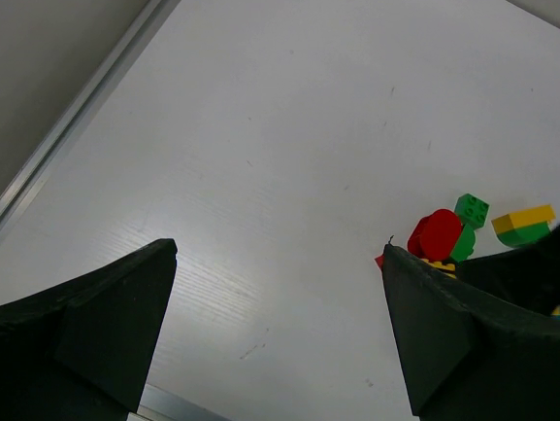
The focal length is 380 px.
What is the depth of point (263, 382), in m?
0.372
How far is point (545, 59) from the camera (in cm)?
57.7
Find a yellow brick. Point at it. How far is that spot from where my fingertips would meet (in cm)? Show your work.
Where the fingertips would meet: at (276, 251), depth ≈ 14.9 cm
Yellow brick: at (528, 217), depth ≈ 44.9 cm
Ahead = object depth - fingertip depth = 44.9 - 14.9 = 30.0 cm
Right of the fingertips ≈ 28.7 cm
Down from the fingertips ≈ -0.6 cm
Total distance = sqrt(ahead^2 + right^2 + down^2) = sqrt(30.0^2 + 28.7^2 + (-0.6)^2) = 41.5 cm
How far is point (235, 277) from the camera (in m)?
0.396
